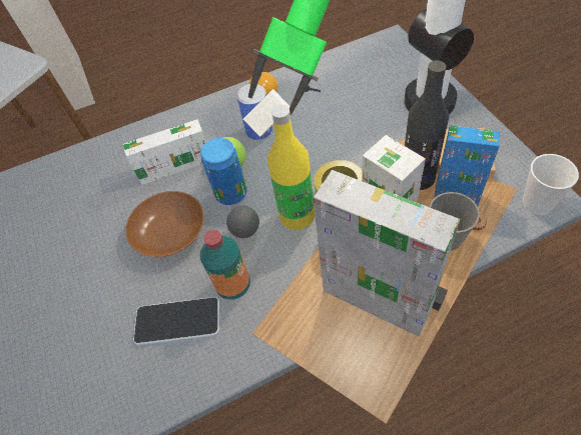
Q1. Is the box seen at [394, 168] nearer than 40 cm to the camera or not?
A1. no

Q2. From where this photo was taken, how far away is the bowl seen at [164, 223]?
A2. Measured from the camera, the bowl seen at [164, 223] is 106.8 cm away.

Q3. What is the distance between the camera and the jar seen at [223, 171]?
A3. From where the picture was taken, the jar seen at [223, 171] is about 98.4 cm away.

